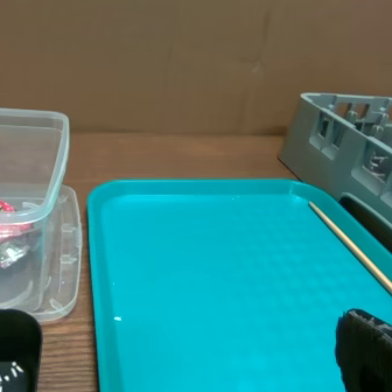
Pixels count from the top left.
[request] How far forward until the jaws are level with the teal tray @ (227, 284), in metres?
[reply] 0.199 metres.
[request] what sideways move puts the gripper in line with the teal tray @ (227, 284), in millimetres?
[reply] Close to 62 millimetres to the right.
